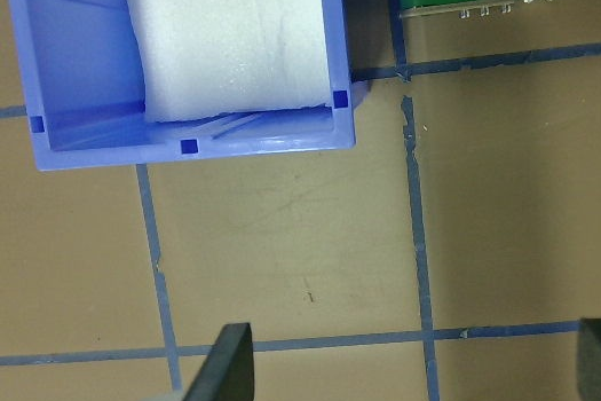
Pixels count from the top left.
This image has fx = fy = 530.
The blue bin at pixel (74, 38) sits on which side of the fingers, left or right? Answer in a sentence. To grasp the blue bin at pixel (74, 38), the jaws have to slide left.
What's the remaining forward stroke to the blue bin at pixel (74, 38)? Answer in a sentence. In the gripper's forward direction, the gap from the tips to the blue bin at pixel (74, 38) measures 21.0 centimetres.
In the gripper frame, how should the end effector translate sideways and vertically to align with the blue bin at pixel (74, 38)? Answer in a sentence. To line the gripper up with the blue bin at pixel (74, 38) in its own frame, it should move 21.3 centimetres to the left and 10.5 centimetres up.
